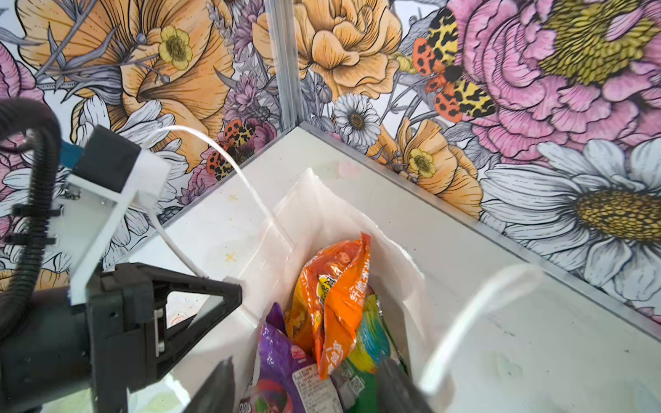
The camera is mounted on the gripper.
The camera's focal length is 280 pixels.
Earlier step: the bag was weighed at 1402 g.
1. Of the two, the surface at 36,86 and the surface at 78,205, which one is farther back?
The surface at 36,86.
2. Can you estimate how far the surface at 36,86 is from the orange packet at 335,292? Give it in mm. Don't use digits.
Four hundred sixty-four millimetres.
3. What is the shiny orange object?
It is a crinkly snack packet.
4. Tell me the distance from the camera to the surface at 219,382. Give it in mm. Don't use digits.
Seventy-five millimetres.
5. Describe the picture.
An open white bag holding colourful snack packets sits on a white surface in front of flower-patterned walls, with a black robot gripper at the left.
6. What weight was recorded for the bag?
1402 g
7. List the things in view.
White bag with cord handles, colourful packets, robot arm and gripper, floral walls, white table
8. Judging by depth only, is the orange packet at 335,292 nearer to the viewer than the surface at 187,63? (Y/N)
Y.
